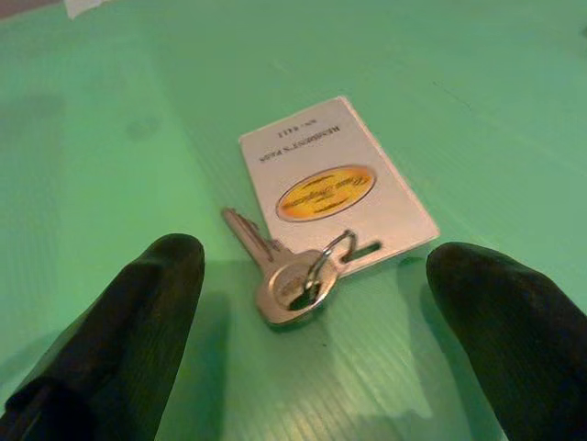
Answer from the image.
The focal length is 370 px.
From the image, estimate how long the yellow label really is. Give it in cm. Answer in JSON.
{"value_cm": 3.8}
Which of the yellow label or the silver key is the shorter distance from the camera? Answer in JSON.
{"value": "silver key"}
